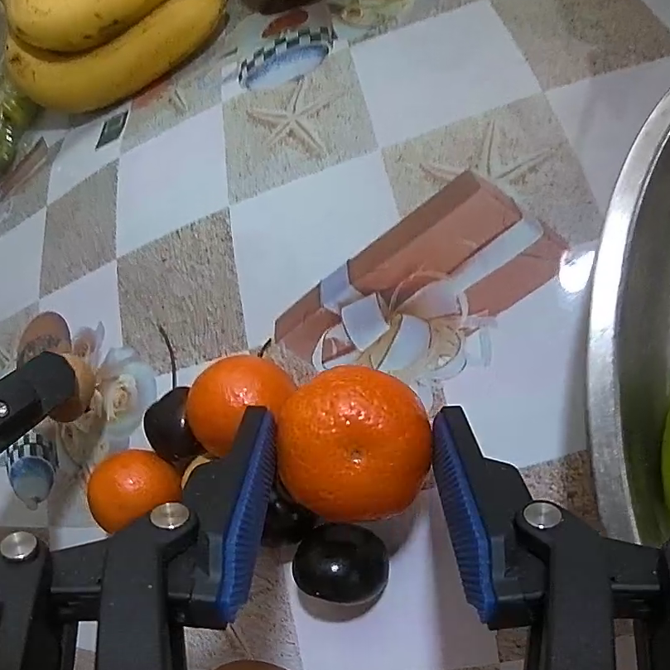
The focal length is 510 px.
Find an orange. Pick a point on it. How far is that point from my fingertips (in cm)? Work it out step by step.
Where the fingertips would meet: at (352, 430), depth ≈ 12.9 cm
Orange: at (353, 432), depth ≈ 11.4 cm
Ahead = object depth - fingertip depth = 11.4 - 12.9 = -1.5 cm
Right of the fingertips ≈ 0.0 cm
Down from the fingertips ≈ -0.4 cm
Distance = sqrt(ahead^2 + right^2 + down^2) = sqrt((-1.5)^2 + 0.0^2 + (-0.4)^2) = 1.6 cm
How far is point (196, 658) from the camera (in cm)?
15.4
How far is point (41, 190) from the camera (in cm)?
27.8
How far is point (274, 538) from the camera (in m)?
0.143
